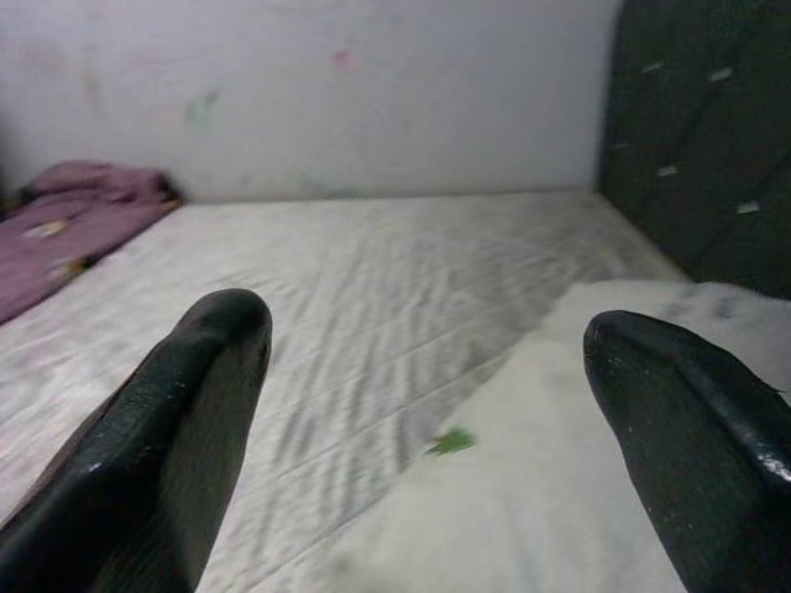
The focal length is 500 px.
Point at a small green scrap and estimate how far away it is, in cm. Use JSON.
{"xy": [460, 439], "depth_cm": 44.1}
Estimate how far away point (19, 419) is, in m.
0.69
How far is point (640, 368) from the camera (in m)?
0.08
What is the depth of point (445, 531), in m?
0.36
